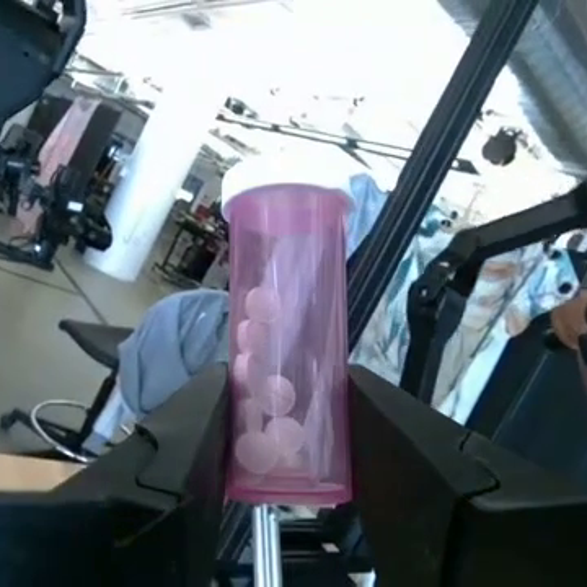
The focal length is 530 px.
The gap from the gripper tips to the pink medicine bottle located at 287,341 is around 0.019 m.
